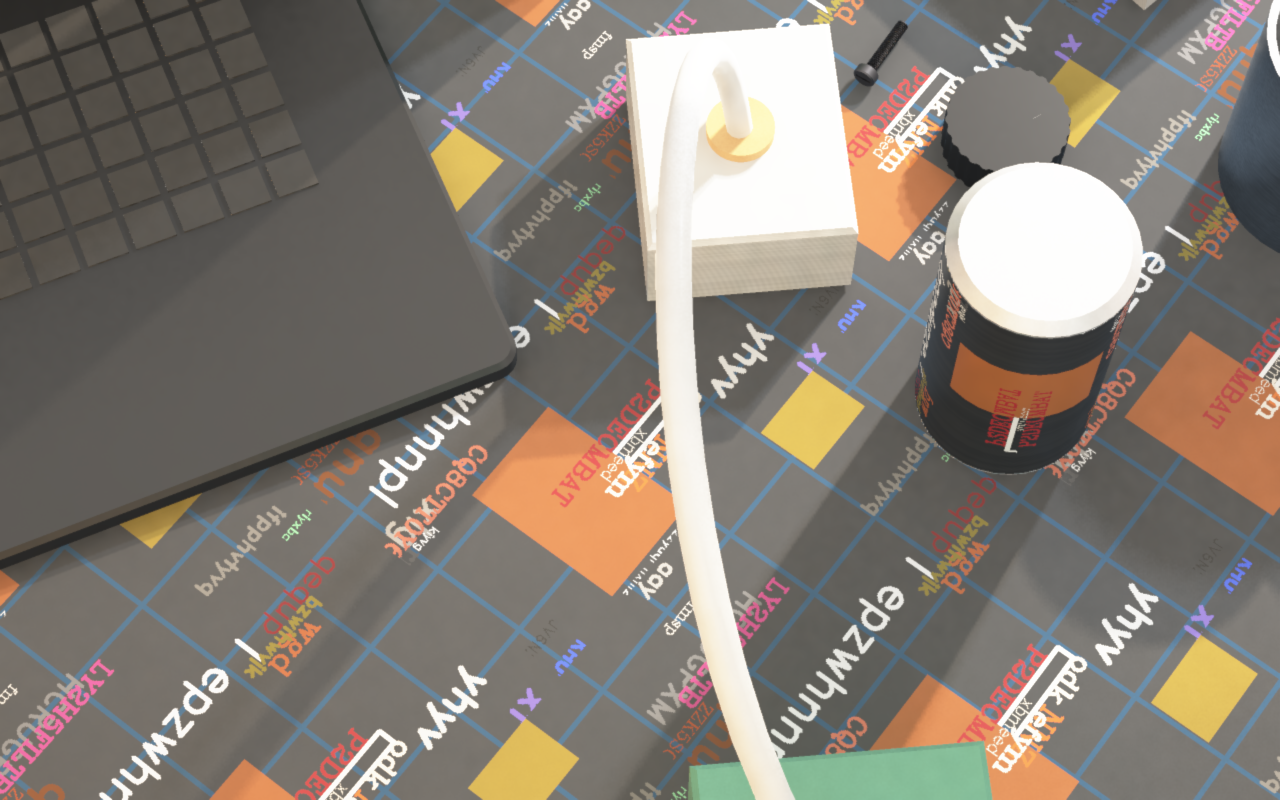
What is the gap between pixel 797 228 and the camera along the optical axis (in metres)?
1.03

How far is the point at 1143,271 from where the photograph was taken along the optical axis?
1.07 meters

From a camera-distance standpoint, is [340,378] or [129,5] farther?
[129,5]

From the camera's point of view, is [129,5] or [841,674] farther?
[129,5]

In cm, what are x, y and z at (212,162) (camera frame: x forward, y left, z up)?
(107.6, 16.3, 9.1)

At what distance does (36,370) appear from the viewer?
40.93 inches

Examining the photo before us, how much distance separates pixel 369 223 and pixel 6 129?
0.481 ft

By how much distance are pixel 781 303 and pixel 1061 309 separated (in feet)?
0.53

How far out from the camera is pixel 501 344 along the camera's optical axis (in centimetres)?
104.4

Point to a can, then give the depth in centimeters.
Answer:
[1025, 316], 92.6 centimeters

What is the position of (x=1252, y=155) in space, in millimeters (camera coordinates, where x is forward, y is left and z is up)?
(1045, -227, 91)

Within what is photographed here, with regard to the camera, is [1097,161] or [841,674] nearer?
[841,674]

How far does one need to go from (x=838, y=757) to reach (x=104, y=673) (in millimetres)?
285

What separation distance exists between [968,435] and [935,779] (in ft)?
0.59

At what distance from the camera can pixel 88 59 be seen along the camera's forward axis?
109.5 cm

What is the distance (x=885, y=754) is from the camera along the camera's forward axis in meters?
0.87

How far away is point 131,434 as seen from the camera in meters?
1.03

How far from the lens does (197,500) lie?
1.03 m
